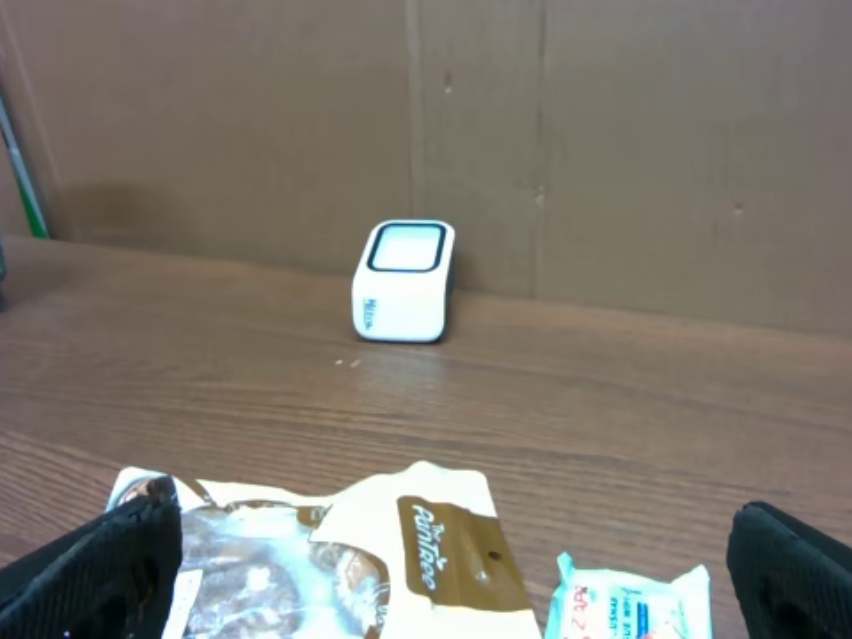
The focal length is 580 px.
Question: With 68 millimeters more along my pointing direction, would I still be short of the snack bag at (377, 561)?
Answer: yes

Question: Q: how far are the fingertips from the packet at (613, 604)?
Answer: around 204 millimeters

Question: Before grasping the snack bag at (377, 561), what lateral and vertical alignment move is needed?
Answer: left 40 millimeters and down 157 millimeters

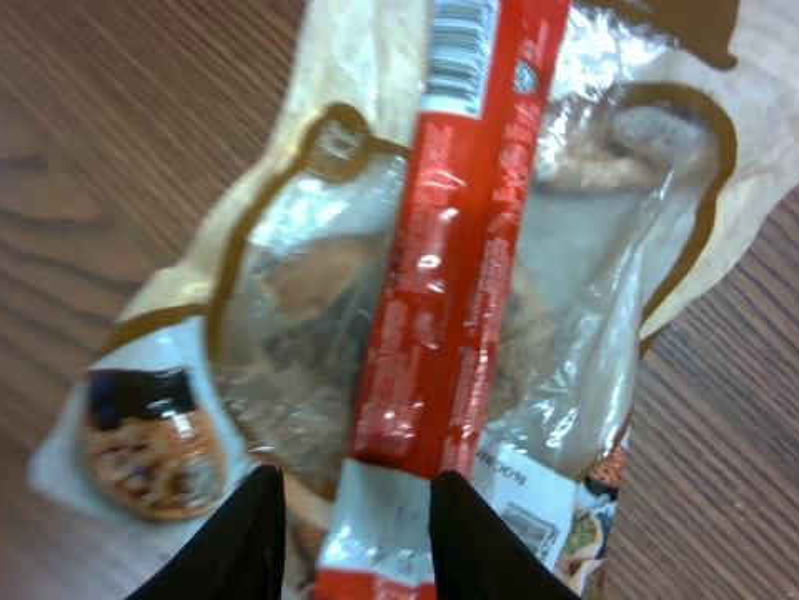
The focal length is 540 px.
Question: With 50 millimeters more along my pointing direction, would I still be short of the white barcode label at (470, 27)?
Answer: yes

Question: Q: how far are the fingertips from the packet at (709, 102)?
Answer: around 127 millimeters

Question: Before grasping the white barcode label at (470, 27), what lateral and vertical alignment move is needed?
Answer: right 25 millimeters and up 76 millimeters

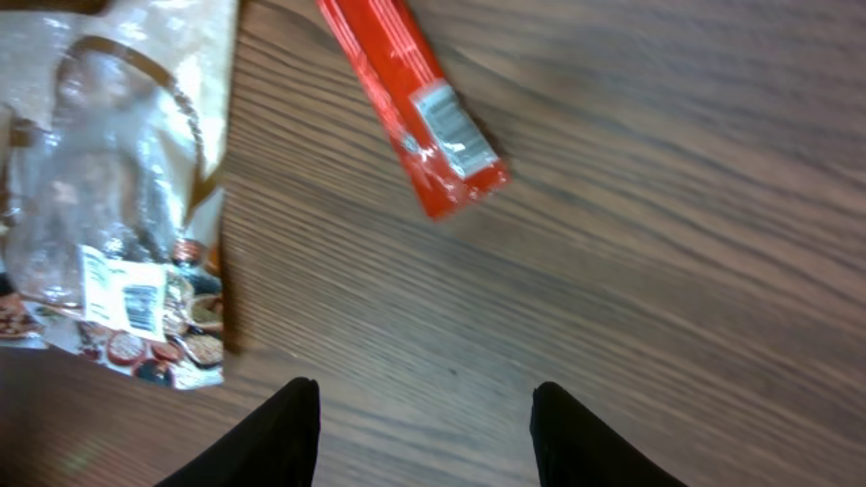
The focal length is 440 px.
Question: With 40 millimeters more along my pointing direction, would I still be short of the white barcode label at (462, 141)?
Answer: yes

Question: Q: how far are the fingertips from the packet at (118, 65)?
Answer: around 186 millimeters

Question: Before grasping the white barcode label at (462, 141), what lateral and vertical alignment move is needed?
Answer: right 12 millimeters and up 36 millimeters

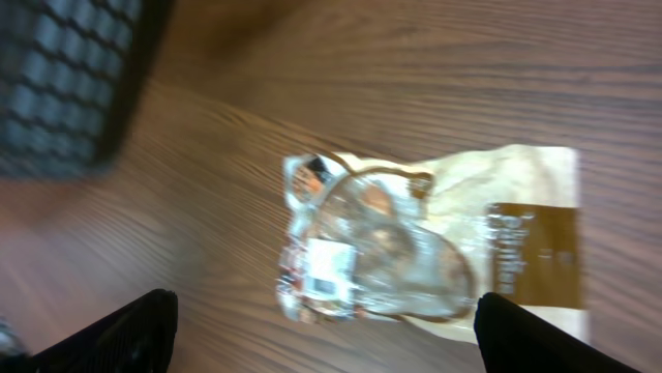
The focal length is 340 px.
Question: With 72 millimeters more along my pointing direction, would I still be short of the packet?
Answer: yes

